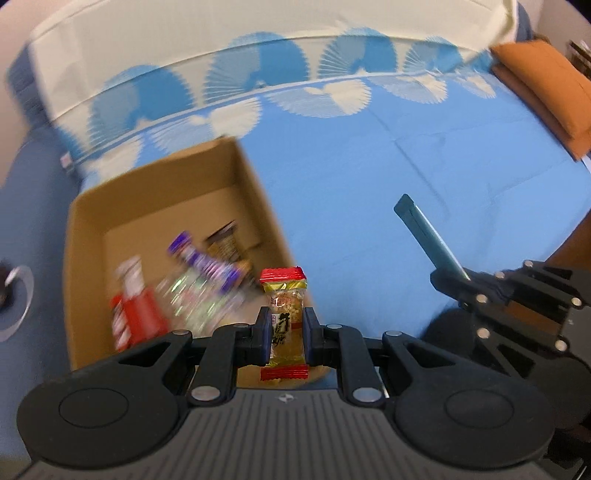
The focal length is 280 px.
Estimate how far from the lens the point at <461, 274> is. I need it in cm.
16.4 centimeters
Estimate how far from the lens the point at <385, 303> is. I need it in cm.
38.3 centimeters
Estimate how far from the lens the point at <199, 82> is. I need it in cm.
53.3 centimeters
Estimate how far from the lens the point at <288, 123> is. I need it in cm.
57.2 centimeters
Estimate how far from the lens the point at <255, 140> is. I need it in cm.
55.2 centimeters
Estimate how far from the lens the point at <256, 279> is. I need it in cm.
36.9 centimeters
